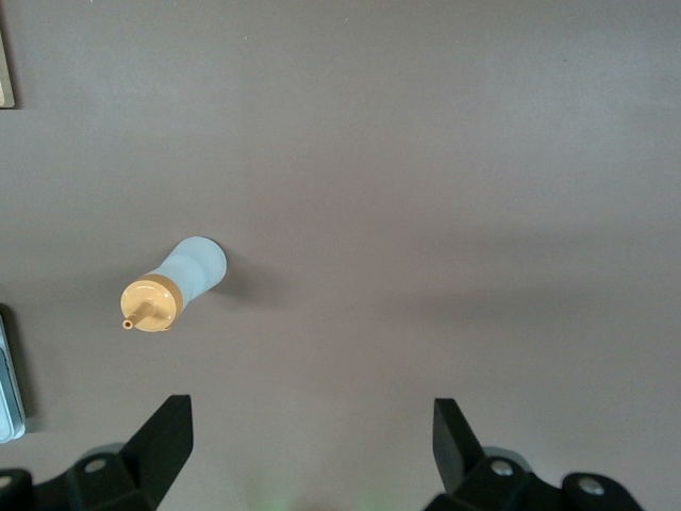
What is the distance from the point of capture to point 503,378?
1.931 feet

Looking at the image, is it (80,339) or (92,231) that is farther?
(80,339)

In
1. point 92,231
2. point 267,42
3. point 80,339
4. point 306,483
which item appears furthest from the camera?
point 306,483

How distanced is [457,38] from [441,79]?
0.047m

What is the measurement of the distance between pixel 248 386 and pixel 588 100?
0.581 m

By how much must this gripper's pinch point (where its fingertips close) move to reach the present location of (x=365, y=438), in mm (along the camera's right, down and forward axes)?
(44, 211, 450)

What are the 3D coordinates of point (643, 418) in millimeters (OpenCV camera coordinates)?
(447, 241, 608)

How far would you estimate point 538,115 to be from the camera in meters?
0.497

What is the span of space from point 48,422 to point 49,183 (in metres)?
0.354

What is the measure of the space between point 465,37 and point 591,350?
0.452 metres

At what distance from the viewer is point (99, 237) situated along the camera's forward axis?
533mm

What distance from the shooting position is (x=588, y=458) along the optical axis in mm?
625

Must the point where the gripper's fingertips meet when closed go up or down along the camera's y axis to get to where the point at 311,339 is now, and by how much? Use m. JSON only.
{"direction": "down", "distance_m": 0.054}

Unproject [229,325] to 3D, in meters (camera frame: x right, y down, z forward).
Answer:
(-0.156, 0.093, 0.565)

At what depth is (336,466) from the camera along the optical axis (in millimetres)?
627

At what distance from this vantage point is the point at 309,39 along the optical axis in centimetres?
47.4

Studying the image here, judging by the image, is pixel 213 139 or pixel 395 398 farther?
pixel 395 398

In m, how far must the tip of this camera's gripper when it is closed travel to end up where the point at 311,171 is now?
0.387

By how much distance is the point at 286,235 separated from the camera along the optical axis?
53.3cm

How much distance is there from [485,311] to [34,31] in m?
0.648

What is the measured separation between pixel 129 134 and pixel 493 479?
538 mm

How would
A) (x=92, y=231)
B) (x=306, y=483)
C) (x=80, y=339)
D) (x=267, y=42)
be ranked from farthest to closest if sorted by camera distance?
(x=306, y=483)
(x=80, y=339)
(x=92, y=231)
(x=267, y=42)

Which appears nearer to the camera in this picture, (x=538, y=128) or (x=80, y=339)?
(x=538, y=128)

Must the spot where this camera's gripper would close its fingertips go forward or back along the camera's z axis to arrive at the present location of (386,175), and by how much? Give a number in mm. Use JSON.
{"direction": "forward", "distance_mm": 350}

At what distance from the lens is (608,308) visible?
56.2 cm

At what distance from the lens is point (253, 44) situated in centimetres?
47.4

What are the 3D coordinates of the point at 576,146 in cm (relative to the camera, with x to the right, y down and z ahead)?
(28.9, -13.7, 50.6)
